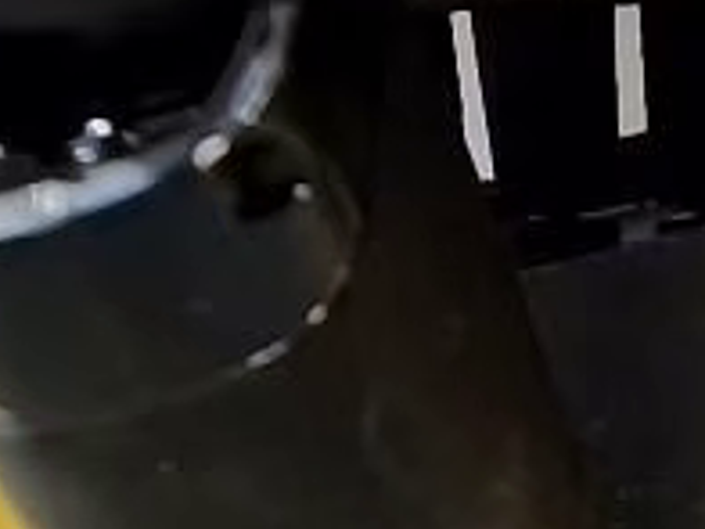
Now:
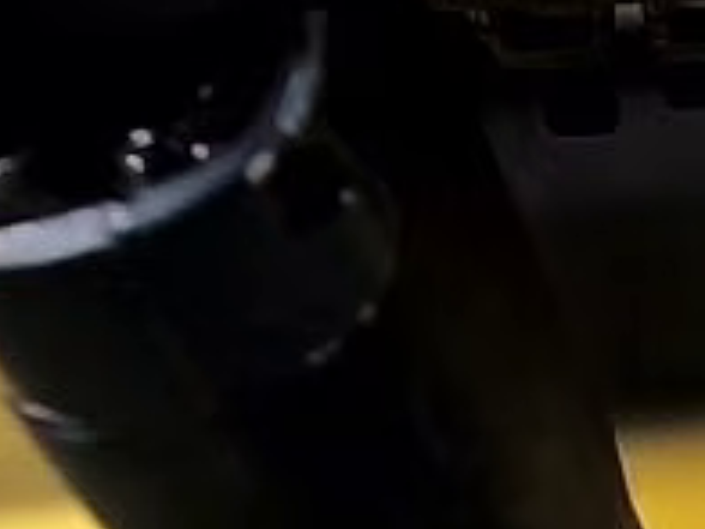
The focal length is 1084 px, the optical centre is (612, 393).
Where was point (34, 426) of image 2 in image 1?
on the gripper
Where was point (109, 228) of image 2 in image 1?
moved
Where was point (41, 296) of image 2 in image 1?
on the gripper
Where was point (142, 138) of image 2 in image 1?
on the gripper
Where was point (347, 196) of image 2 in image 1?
on the gripper
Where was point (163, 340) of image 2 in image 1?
on the gripper
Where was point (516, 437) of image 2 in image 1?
on the gripper
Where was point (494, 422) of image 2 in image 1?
on the gripper
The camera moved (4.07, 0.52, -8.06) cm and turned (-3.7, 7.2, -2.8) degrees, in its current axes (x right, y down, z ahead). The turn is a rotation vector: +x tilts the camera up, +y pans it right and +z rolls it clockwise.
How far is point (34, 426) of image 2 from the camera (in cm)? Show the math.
Match in image 1: it moves with the camera, so can't triangulate
Depth: about 6.7 cm
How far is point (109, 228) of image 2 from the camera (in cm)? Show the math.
Match in image 1: it moved, so can't triangulate
Depth: about 6.0 cm
